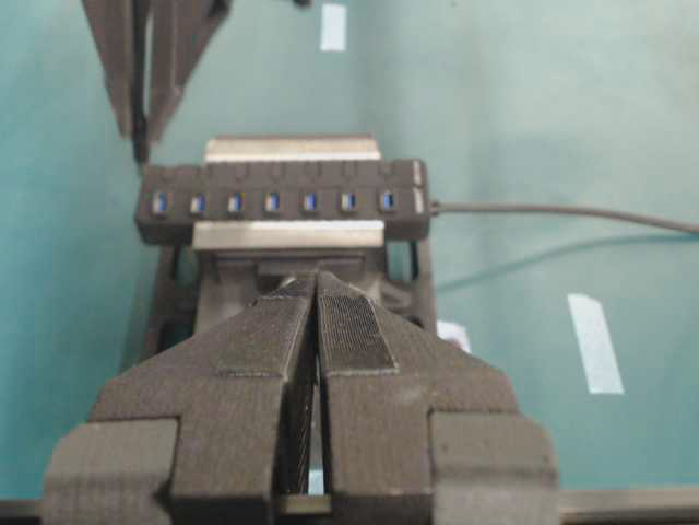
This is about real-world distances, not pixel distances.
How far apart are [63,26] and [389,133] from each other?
0.253 meters

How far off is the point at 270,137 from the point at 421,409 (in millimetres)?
300

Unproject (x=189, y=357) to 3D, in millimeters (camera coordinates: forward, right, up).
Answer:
(71, -15, -10)

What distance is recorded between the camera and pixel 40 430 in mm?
317

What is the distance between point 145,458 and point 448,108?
1.340 feet

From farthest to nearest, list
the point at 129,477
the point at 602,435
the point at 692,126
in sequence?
the point at 692,126
the point at 602,435
the point at 129,477

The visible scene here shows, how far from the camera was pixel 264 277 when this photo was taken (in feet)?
1.034

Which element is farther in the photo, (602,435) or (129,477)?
(602,435)

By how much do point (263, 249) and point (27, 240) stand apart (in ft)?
0.524

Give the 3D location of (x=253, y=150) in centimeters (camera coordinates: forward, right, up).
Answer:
(33.7, -4.1, 5.3)

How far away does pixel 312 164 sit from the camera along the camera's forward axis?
32.4 centimetres

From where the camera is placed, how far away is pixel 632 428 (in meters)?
0.312

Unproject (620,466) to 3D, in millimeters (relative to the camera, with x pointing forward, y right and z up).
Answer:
(301, 123, -90)

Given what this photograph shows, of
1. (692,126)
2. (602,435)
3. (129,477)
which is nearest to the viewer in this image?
(129,477)

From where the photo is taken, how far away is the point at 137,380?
0.066 metres

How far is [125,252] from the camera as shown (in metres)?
0.376

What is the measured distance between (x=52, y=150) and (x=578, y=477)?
1.131 ft

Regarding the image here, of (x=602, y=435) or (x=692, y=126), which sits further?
(x=692, y=126)

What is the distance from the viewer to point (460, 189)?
398 millimetres

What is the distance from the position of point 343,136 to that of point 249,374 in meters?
0.302

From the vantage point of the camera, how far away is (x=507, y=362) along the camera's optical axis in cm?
33.3

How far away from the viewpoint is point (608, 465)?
0.302 m

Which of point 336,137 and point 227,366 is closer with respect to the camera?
point 227,366
